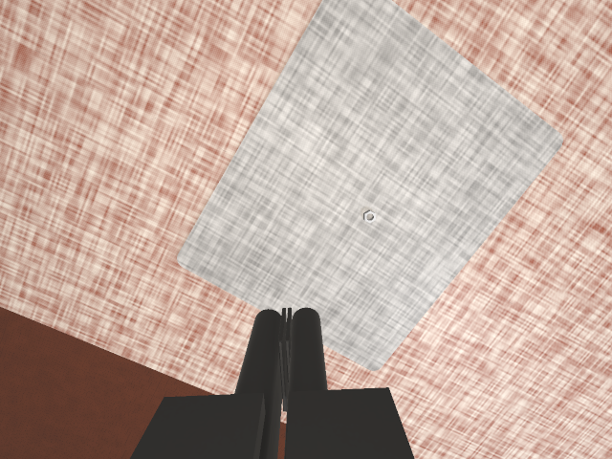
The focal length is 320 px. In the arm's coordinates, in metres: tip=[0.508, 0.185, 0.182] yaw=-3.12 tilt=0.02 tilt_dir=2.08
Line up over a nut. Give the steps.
Nut: at (369, 220)
Going straight down, the gripper lands at: (296, 196)
Error right in the image: about 0.084 m
Error up in the image: about -0.031 m
Image right, in the arm's axes = (cos(yaw), sin(yaw)) = (cos(-3.12), sin(-3.12)) = (-1.000, -0.022)
Image up, in the arm's axes = (-sin(yaw), cos(yaw)) = (0.022, -1.000)
Move = error right * image right + error up * image up = 0.084 * (-1.000, -0.022) + (-0.031) * (0.022, -1.000) = (-0.085, 0.029) m
Goal = tip + move = (0.508, 0.185) + (-0.085, 0.029) = (0.423, 0.214) m
Length of the move = sqrt((-0.085)^2 + 0.029^2) = 0.090 m
Already lined up (within 0.02 m)? 0.090 >= 0.02, so no
